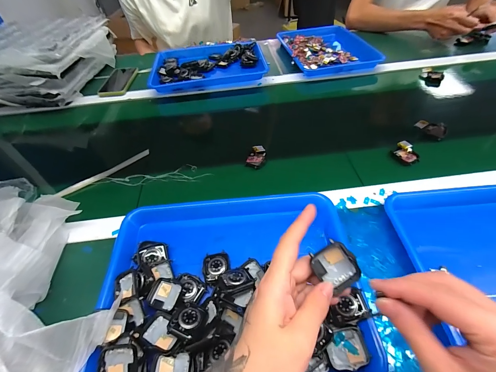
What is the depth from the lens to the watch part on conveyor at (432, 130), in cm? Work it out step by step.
Edges: (413, 125), (446, 130)
Physical size across the line of sight ≈ 7.2 cm
Size in the image = sqrt((446 - 413)^2 + (130 - 125)^2) = 33 px
Focal length ≈ 240 px
Depth = focal length * physical size / size in the image = 240 * 7.2 / 33 = 52.4 cm
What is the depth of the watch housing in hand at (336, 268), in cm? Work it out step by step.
Edges: (321, 249), (350, 287)
Physical size across the line of sight ≈ 4.5 cm
Size in the image = sqrt((350 - 321)^2 + (287 - 249)^2) = 48 px
Depth = focal length * physical size / size in the image = 240 * 4.5 / 48 = 22.5 cm
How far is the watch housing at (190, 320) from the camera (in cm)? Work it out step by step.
Edges: (196, 304), (181, 339)
Physical size across the line of sight ≈ 4.5 cm
Size in the image = sqrt((196 - 181)^2 + (339 - 304)^2) = 38 px
Depth = focal length * physical size / size in the image = 240 * 4.5 / 38 = 28.4 cm
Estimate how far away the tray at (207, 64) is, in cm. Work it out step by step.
Edges: (147, 81), (267, 63)
Physical size across the line of sight ≈ 37.5 cm
Size in the image = sqrt((267 - 147)^2 + (81 - 63)^2) = 121 px
Depth = focal length * physical size / size in the image = 240 * 37.5 / 121 = 74.4 cm
